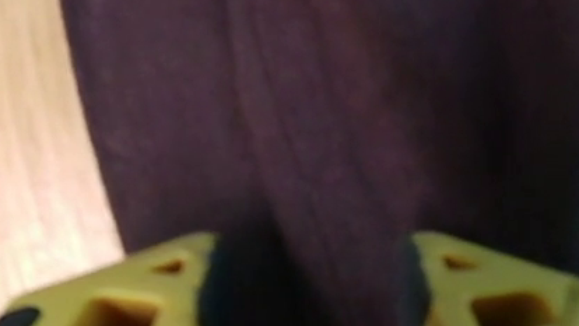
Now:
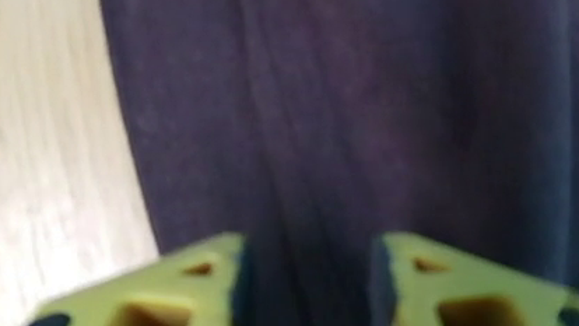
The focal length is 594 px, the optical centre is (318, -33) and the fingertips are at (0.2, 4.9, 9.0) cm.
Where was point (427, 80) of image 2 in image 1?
[454, 82]
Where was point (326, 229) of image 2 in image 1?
[336, 267]
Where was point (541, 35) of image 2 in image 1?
out of view
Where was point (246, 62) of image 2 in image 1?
[234, 67]
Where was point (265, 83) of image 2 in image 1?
[257, 93]
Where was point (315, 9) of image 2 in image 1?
[315, 1]
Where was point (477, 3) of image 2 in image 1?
out of view
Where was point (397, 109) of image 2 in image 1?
[420, 120]
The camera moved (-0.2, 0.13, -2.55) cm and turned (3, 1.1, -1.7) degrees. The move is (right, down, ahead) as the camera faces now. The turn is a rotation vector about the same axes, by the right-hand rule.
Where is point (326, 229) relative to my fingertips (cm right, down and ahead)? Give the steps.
Match in image 1: (336, 267)
Lens distortion: small
Corrected for the turn = (336, 267) rotated by (-3, -1.1, 1.7) degrees = (315, 307)
Disparity in y = 307 - 229 = 78 px
Pixels from centre = 307 - (-33) = 340 px
Depth = (focal length * move down - pixels from centre * move ahead) / disparity = (594 * 0.13 - 340 * (-2.55)) / 78 = (77.22 - (-867)) / 78 = 944.22 / 78 = 12.1 cm
Right of the camera ≈ 0.2 cm
Down from the camera ≈ 5.8 cm
From the fingertips = (right, down, depth) - fingertips = (0.2, 5.8, 12.1) - (0.2, 4.9, 9.0) = (0.0, 0.9, 3.1) cm
If I closed now, would that point be between the fingertips? no
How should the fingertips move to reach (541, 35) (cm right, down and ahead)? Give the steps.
Match in image 1: out of view, so can't triangulate
Depth ≈ 13.9 cm
Right of the camera ≈ 5.6 cm
Down from the camera ≈ 1.7 cm
From the fingertips = (right, down, depth) - fingertips = (5.6, 1.7, 13.9) - (0.2, 4.9, 9.0) = (5.4, -3.2, 4.9) cm
If I closed now, would that point be between the fingertips? no
